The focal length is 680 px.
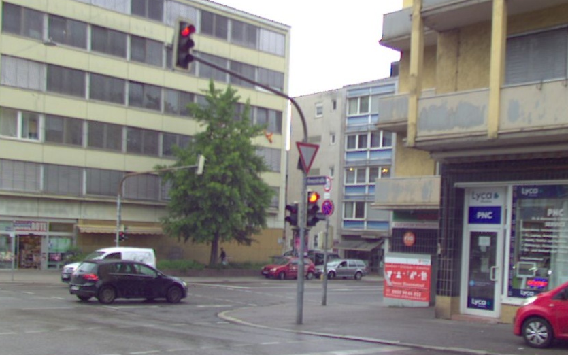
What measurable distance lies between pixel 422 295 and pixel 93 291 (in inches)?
441

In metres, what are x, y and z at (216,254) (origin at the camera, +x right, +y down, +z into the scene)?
(-4.49, 5.03, 44.99)

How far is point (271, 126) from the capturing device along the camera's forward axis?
54.9 meters

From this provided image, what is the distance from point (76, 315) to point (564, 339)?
1256 cm

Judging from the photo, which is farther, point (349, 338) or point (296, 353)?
point (349, 338)

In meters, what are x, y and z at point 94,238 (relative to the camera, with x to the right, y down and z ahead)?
(-12.43, 3.86, 44.05)

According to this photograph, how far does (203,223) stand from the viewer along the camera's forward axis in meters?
42.9

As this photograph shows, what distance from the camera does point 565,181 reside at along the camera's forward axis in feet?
48.7

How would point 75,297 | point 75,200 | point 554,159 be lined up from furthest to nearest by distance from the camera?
point 75,200 > point 75,297 > point 554,159

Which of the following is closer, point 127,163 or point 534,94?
point 534,94

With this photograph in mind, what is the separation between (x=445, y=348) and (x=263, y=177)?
137 ft

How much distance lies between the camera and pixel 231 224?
42.2m

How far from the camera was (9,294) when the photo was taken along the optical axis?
25.1 metres

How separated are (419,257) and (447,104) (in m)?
9.54

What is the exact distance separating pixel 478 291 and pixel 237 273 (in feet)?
94.6

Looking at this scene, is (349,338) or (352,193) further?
(352,193)

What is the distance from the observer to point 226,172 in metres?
42.0

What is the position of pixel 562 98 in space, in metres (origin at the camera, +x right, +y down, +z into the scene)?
(5.43, -1.47, 13.52)

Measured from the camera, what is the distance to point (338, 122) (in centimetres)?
5866

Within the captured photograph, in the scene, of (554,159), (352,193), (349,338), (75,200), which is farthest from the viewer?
(352,193)

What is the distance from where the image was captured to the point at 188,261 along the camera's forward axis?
161 ft

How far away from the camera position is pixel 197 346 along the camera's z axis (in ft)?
39.0

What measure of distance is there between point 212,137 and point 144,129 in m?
4.70
